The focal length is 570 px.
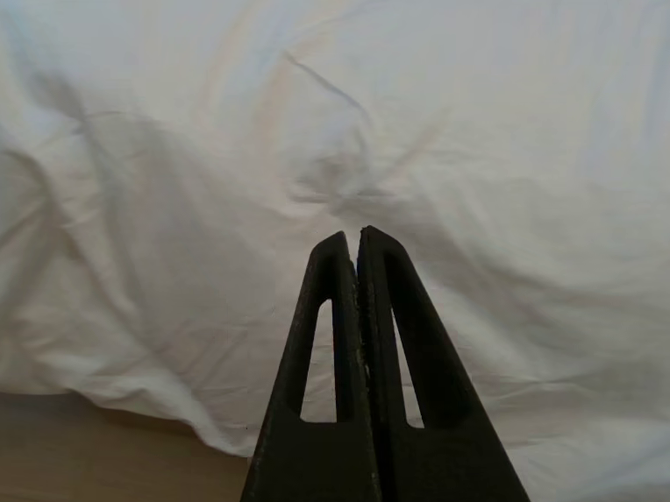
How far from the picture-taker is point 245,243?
422 millimetres

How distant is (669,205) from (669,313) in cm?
7.3

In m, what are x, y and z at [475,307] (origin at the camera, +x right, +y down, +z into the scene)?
(0.102, 0.041, 0.422)

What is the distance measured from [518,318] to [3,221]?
1.327 ft

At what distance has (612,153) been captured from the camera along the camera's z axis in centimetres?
41.6

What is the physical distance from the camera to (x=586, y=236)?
40.0 cm

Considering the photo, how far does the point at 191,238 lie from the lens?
427 millimetres

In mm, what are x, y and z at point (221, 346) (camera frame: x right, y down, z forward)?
(-90, 76, 450)

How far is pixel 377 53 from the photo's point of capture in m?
0.459

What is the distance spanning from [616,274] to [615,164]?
79 mm

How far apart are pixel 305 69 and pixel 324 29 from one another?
0.049 metres

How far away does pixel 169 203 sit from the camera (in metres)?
0.423

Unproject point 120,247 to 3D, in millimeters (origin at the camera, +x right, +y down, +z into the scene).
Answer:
(-170, -3, 446)

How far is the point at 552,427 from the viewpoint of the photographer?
446 millimetres

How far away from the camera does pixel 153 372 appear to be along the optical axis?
504mm

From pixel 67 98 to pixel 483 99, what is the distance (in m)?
0.311

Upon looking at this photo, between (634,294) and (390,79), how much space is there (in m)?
0.231

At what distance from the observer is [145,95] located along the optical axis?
1.386 ft
